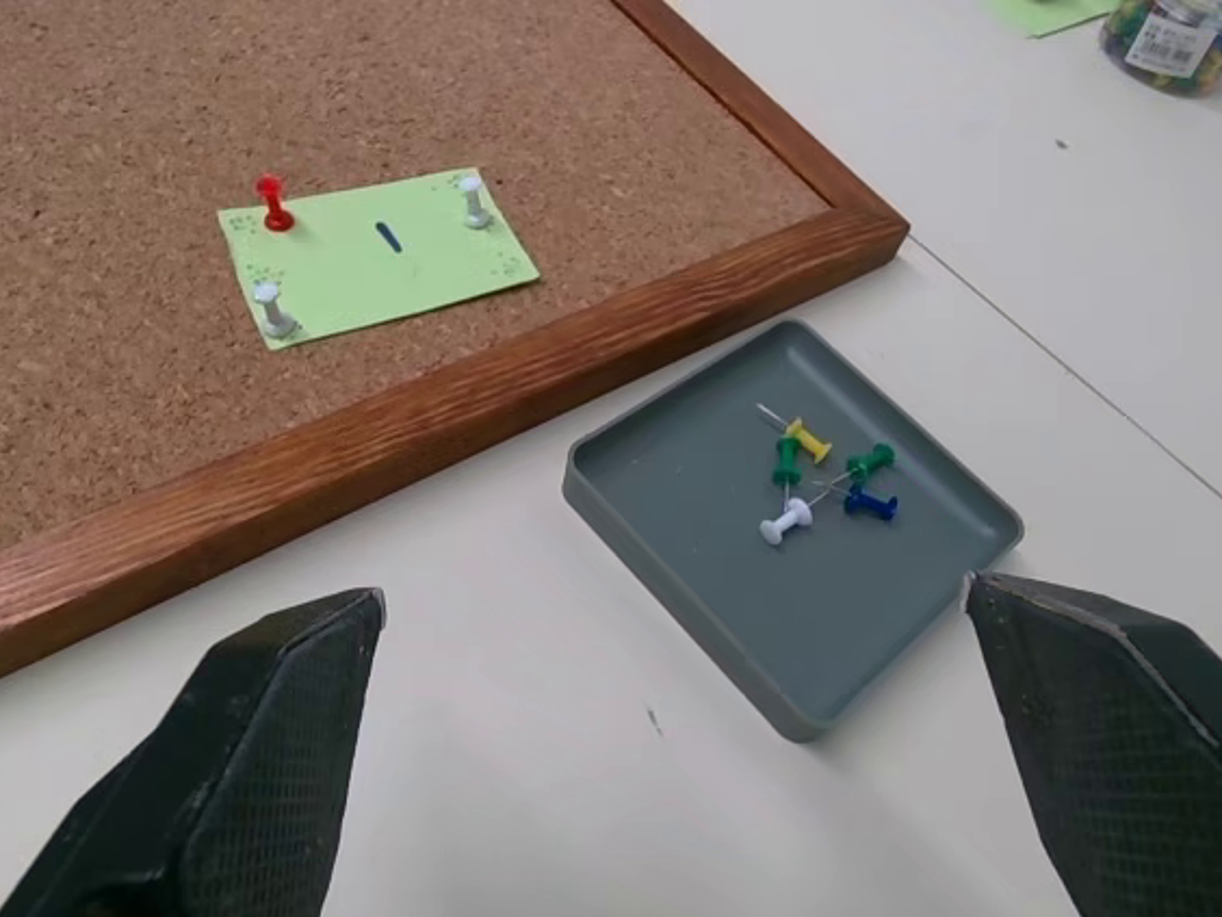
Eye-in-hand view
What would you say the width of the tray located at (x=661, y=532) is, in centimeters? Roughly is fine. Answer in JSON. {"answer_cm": 9}
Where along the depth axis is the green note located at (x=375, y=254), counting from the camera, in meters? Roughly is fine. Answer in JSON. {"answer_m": 0.23}
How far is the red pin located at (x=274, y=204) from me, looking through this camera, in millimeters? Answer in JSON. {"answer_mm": 223}
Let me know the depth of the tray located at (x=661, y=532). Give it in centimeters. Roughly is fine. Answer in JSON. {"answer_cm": 21}
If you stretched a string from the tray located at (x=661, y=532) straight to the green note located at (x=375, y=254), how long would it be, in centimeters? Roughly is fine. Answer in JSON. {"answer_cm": 11}
